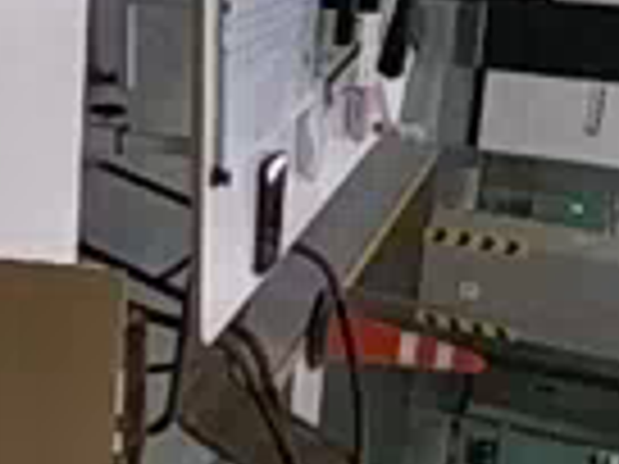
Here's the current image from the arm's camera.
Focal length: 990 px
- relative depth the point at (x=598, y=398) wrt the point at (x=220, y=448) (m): 8.57
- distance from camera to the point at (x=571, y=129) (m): 9.84
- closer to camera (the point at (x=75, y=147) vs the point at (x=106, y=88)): point at (x=75, y=147)
